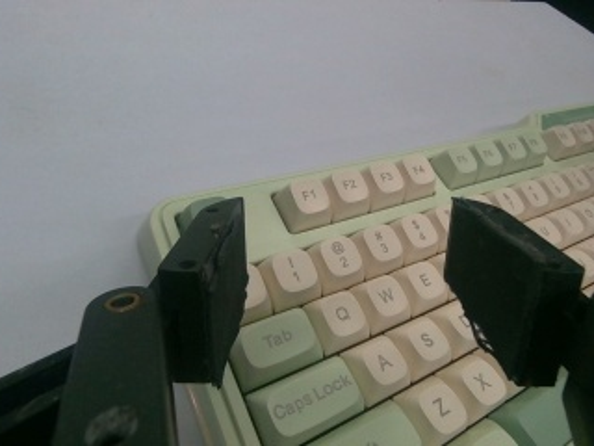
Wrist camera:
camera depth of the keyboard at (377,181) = 0.165 m
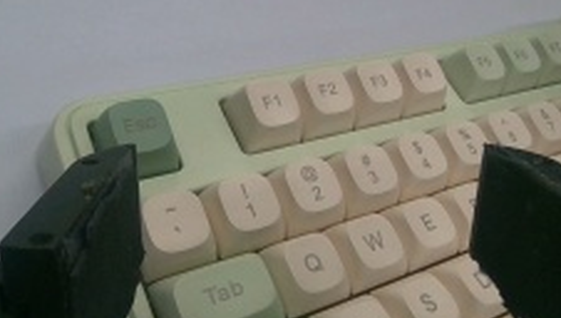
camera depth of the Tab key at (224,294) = 0.116 m
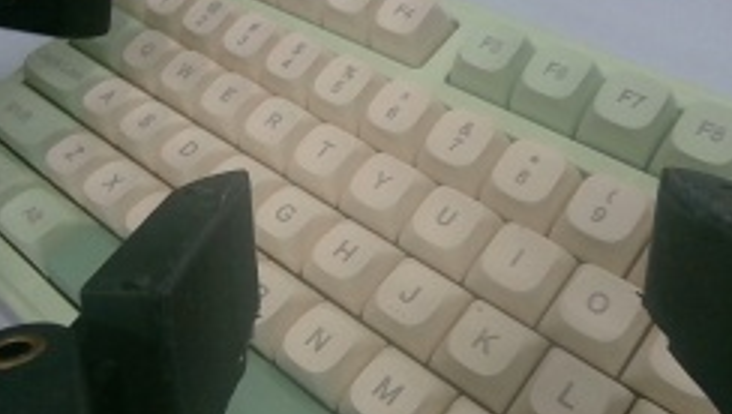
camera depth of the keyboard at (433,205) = 0.146 m
